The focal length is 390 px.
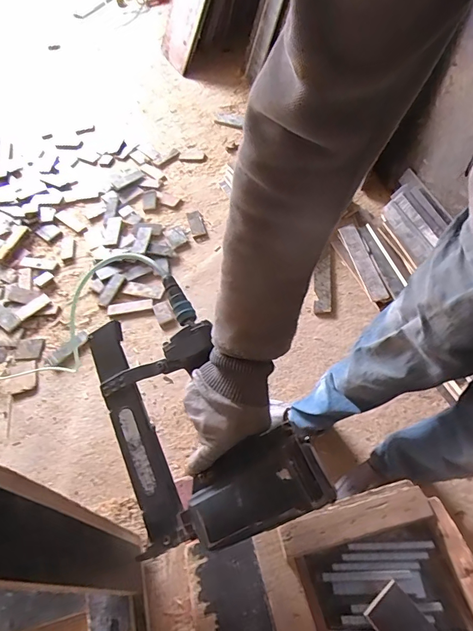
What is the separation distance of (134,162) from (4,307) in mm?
1069

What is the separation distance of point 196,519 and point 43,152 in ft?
7.81

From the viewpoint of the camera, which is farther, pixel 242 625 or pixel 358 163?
pixel 242 625

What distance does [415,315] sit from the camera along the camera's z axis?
24.22 inches

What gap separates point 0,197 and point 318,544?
6.950 ft

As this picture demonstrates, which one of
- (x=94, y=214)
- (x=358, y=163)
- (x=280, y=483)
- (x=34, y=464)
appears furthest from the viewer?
(x=94, y=214)

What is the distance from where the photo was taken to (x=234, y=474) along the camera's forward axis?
0.43 m

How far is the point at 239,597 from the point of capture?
445 millimetres

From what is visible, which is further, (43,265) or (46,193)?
(46,193)

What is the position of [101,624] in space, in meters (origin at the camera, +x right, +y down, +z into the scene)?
(-0.148, 0.339, 0.427)

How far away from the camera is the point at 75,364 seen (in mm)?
1401

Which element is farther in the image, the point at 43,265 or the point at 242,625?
the point at 43,265

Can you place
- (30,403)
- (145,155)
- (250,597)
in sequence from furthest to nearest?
1. (145,155)
2. (30,403)
3. (250,597)

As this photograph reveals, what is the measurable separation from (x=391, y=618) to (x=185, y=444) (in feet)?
2.81

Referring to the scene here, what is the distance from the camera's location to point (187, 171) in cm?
212.6

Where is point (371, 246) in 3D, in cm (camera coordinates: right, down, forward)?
(53.0, -27.1, 152.7)

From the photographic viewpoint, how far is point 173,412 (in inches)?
50.03

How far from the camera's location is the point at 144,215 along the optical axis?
1887mm

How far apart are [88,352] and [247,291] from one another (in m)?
1.16

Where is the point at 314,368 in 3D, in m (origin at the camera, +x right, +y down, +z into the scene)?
(0.267, 0.183, 1.337)

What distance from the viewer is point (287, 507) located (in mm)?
395

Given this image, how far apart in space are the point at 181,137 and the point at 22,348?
61.36 inches

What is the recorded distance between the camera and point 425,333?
593mm
